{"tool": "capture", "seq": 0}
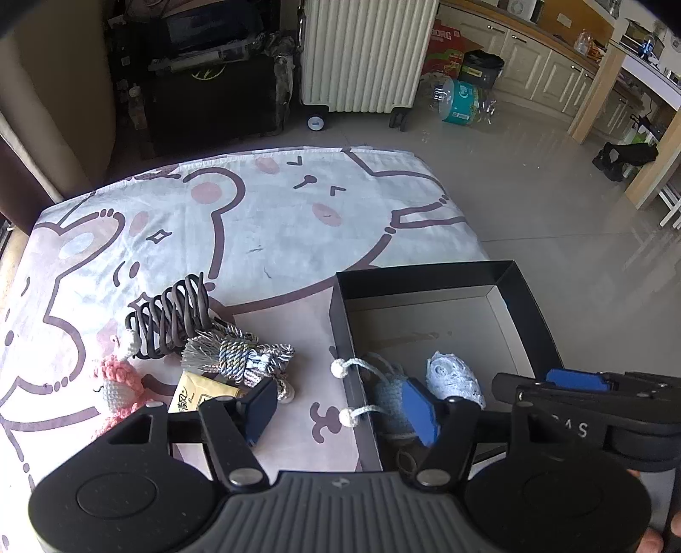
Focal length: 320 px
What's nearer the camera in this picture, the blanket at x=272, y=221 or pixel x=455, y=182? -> The blanket at x=272, y=221.
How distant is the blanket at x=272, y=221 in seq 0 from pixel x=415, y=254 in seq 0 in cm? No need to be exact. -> 18 cm.
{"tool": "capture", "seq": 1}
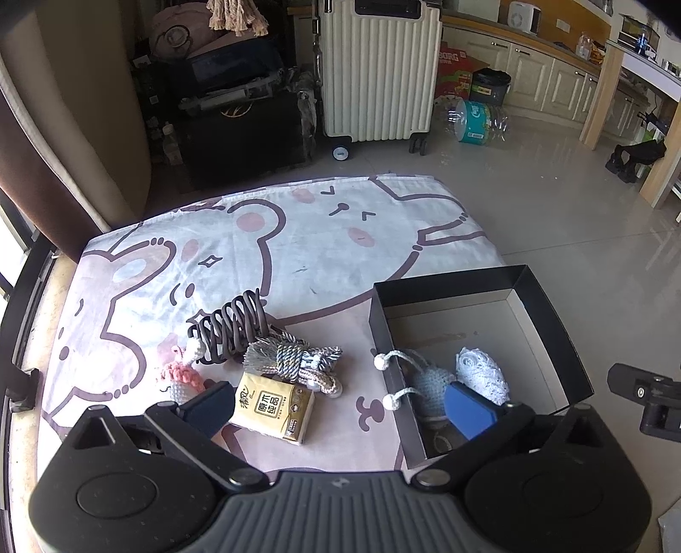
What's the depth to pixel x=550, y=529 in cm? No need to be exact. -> 4 cm.
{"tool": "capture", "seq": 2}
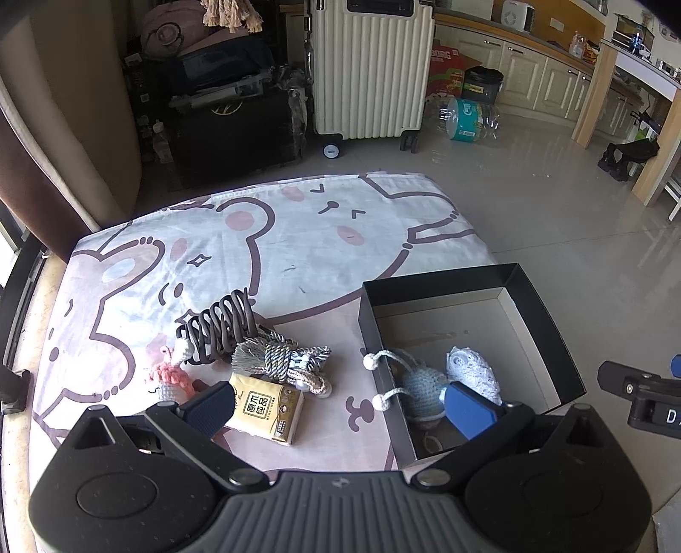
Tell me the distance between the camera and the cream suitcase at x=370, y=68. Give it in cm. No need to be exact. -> 70 cm.
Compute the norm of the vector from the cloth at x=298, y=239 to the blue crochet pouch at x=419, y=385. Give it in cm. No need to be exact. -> 28 cm.
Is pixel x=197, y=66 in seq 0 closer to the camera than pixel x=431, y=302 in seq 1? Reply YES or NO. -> NO.
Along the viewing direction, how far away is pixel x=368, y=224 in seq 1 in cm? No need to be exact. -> 47 cm.
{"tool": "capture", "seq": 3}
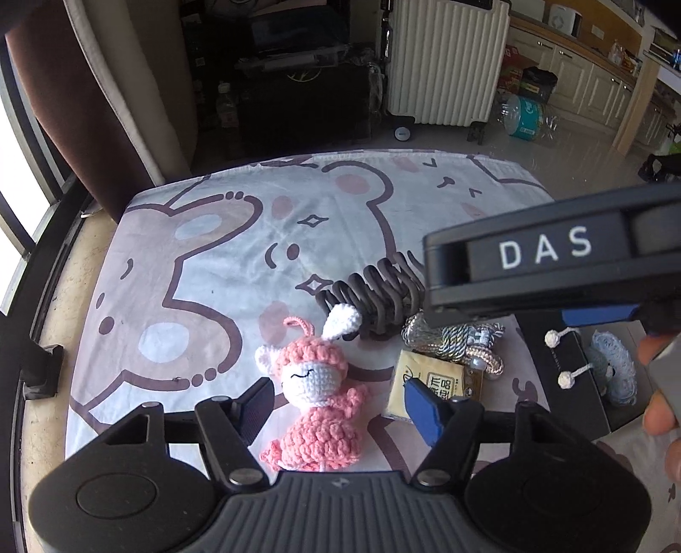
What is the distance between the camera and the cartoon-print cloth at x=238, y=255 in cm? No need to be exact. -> 34 cm.
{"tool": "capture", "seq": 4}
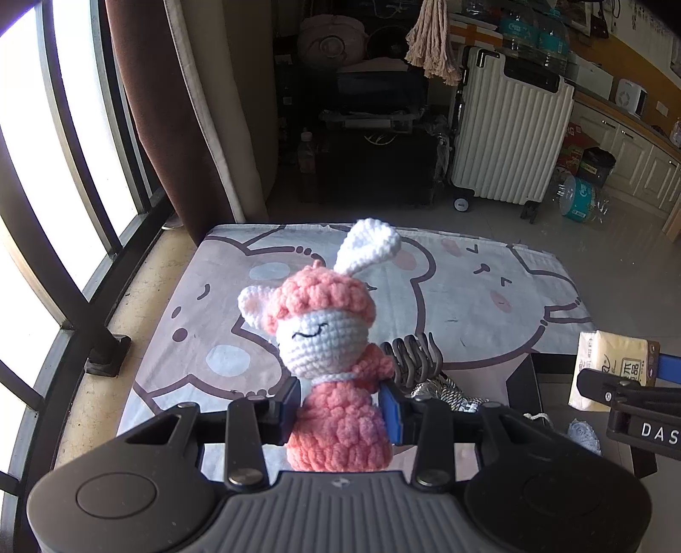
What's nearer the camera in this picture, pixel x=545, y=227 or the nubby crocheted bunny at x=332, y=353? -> The nubby crocheted bunny at x=332, y=353.
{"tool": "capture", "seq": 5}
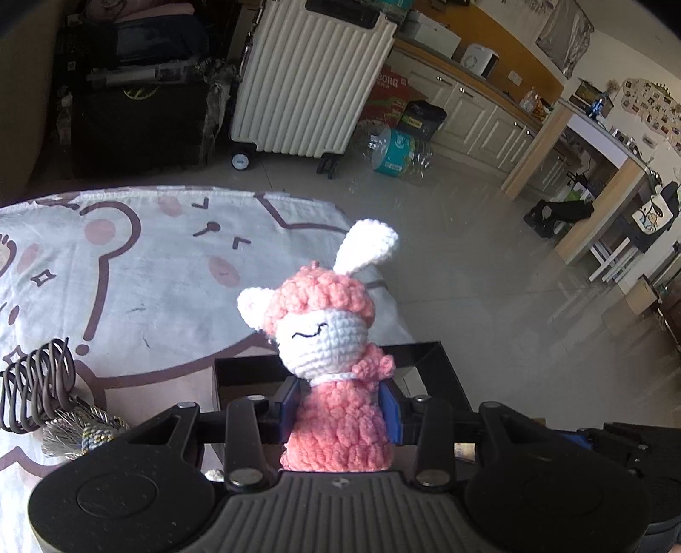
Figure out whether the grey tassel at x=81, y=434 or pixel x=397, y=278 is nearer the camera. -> The grey tassel at x=81, y=434.
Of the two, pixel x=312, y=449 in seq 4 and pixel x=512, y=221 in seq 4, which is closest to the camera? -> Pixel x=312, y=449 in seq 4.
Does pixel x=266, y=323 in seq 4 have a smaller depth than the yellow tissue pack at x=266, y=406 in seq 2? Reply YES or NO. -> YES.
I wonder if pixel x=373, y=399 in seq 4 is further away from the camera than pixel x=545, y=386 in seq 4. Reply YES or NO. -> NO.
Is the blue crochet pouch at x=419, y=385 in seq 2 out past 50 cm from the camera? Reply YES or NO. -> NO.
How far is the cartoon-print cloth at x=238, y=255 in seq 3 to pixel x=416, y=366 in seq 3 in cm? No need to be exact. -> 23 cm.
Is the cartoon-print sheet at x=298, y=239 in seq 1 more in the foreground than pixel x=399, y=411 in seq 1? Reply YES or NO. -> NO.
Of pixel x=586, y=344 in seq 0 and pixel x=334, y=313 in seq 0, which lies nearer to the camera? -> Pixel x=334, y=313 in seq 0.
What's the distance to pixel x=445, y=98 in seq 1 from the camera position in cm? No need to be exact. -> 102 cm.
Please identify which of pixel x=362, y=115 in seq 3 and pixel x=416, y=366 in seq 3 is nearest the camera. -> Pixel x=416, y=366 in seq 3.
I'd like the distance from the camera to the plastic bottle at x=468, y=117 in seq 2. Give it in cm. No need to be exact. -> 91 cm.
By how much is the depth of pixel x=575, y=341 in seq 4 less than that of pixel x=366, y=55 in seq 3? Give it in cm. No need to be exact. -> 30 cm.
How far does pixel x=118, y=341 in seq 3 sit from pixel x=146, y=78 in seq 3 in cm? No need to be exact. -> 36 cm.
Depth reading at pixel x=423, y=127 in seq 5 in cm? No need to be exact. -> 112 cm.
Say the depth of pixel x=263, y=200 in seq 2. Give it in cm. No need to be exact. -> 49 cm.
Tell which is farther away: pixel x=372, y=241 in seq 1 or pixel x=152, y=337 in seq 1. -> Pixel x=372, y=241 in seq 1.
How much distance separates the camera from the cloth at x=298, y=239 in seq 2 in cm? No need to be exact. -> 44 cm.
